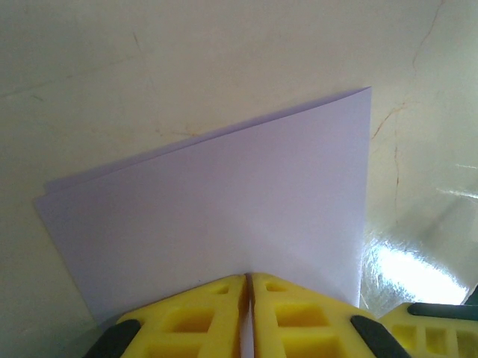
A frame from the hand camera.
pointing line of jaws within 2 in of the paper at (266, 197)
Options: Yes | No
Yes
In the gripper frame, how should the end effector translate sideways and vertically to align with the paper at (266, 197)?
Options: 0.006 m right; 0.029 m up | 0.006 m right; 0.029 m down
0.006 m right; 0.029 m up
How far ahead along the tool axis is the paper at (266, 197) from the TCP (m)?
0.008 m
